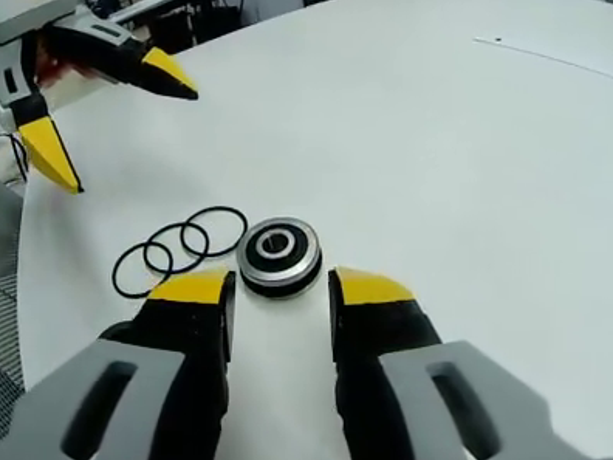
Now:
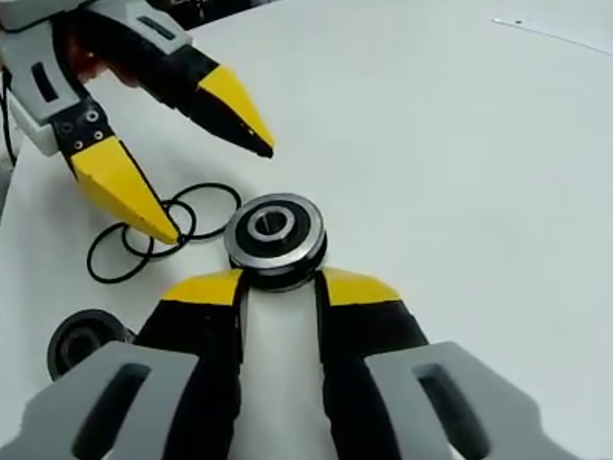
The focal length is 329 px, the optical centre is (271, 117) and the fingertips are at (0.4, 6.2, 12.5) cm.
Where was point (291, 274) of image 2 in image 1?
[293, 285]
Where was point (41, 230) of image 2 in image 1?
[62, 249]
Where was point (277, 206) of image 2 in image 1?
[280, 229]
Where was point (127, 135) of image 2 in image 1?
[131, 157]
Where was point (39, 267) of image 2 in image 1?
[65, 283]
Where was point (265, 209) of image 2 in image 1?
[270, 232]
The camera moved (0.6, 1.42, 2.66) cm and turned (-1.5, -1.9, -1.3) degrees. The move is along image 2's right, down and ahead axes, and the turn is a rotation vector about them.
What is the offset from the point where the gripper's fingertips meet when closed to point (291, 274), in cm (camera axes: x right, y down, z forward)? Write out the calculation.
Same point in image 1: (293, 285)
Lens distortion: too large to triangulate
Estimated depth: about 11.7 cm
Right of the camera: about 0.7 cm
Down from the camera: about 6.1 cm
From the fingertips = (right, down, depth) - fingertips = (0.7, 6.1, 11.7) - (0.4, 6.2, 12.5) = (0.3, -0.1, -0.8) cm
Between the fingers? yes
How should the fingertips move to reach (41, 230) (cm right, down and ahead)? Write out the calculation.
Same point in image 1: (62, 249)
Lens distortion: too large to triangulate
Estimated depth: about 17.7 cm
Right of the camera: about -16.0 cm
Down from the camera: about 7.8 cm
From the fingertips = (right, down, depth) - fingertips = (-16.0, 7.8, 17.7) - (0.4, 6.2, 12.5) = (-16.4, 1.6, 5.2) cm
Between the fingers? no
